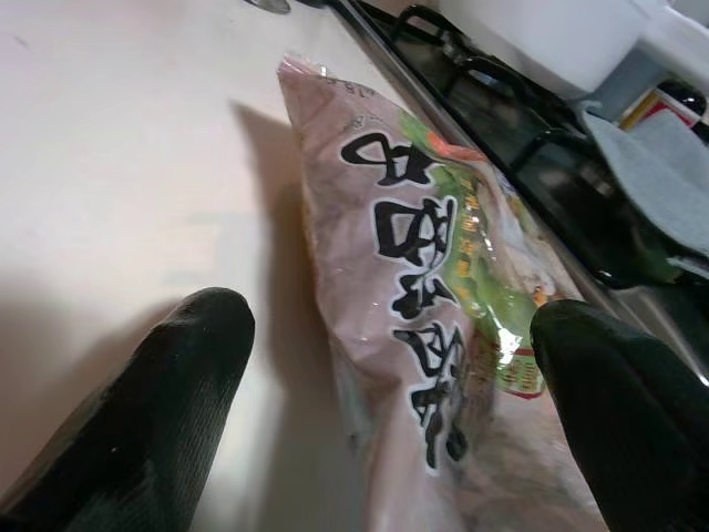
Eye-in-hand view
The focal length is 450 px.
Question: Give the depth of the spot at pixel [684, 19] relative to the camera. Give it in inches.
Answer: 13.2 in

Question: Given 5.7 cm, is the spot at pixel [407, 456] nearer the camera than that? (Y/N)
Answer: N

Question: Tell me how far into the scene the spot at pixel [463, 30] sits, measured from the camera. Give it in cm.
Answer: 34.5 cm

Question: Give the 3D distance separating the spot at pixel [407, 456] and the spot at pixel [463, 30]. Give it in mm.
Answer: 351 mm

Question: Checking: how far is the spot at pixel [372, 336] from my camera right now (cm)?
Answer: 9.3 cm

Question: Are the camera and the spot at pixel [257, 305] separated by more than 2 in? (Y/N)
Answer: Y

